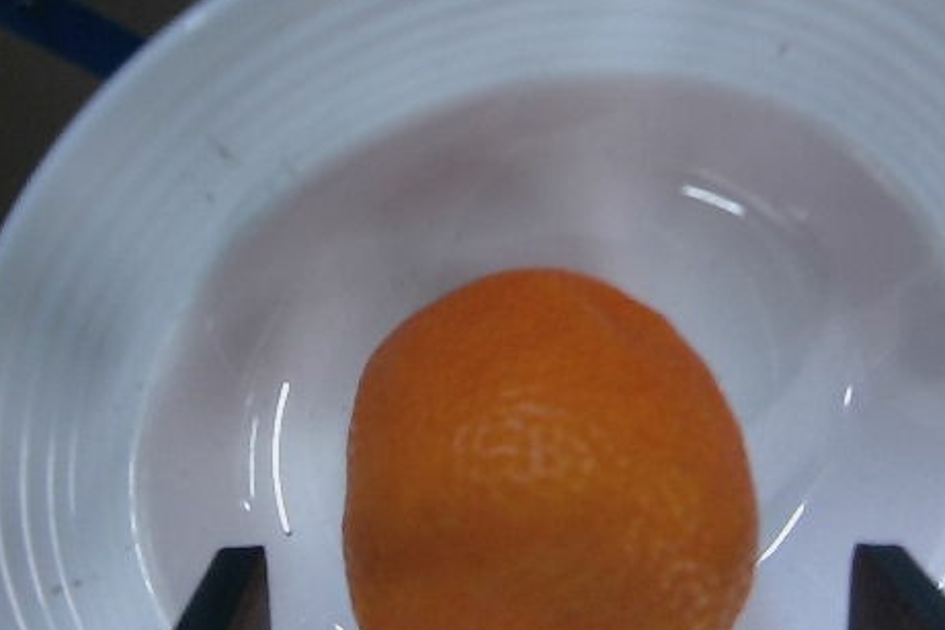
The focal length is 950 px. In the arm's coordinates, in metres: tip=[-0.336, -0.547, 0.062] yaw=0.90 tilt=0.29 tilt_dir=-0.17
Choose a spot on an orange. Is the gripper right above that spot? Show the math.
Orange: pixel (548, 528)
Spot straight below the gripper: (548, 575)
Offset right in the picture ≈ 0.000 m
Offset up in the picture ≈ 0.008 m
Picture right, in the arm's axes = (cos(yaw), sin(yaw)) = (cos(0.90), sin(0.90)) = (0.622, 0.783)
Picture up, in the arm's axes = (-sin(yaw), cos(yaw)) = (-0.783, 0.622)
Move = offset right × picture right + offset up × picture up = 0.000 × (0.622, 0.783) + 0.008 × (-0.783, 0.622) = (-0.006, 0.005) m
Target = tip + move = (-0.336, -0.547) + (-0.006, 0.005) = (-0.342, -0.542) m
Distance to move = √((-0.006)² + 0.005²) = 0.008 m
Lined up (within 0.02 m)? 0.008 < 0.02, so yes
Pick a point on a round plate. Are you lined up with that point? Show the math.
Round plate: pixel (704, 89)
Spot straight below the gripper: (548, 575)
Offset right in the picture ≈ 0.039 m
Offset up in the picture ≈ 0.072 m
Picture right, in the arm's axes = (cos(yaw), sin(yaw)) = (cos(0.90), sin(0.90)) = (0.622, 0.783)
Picture up, in the arm's axes = (-sin(yaw), cos(yaw)) = (-0.783, 0.622)
Move = offset right × picture right + offset up × picture up = 0.039 × (0.622, 0.783) + 0.072 × (-0.783, 0.622) = (-0.032, 0.075) m
Target = tip + move = (-0.336, -0.547) + (-0.032, 0.075) = (-0.368, -0.472) m
Distance to move = √((-0.032)² + 0.075²) = 0.082 m
Lined up (within 0.02 m)? 0.082 ≥ 0.02, so no
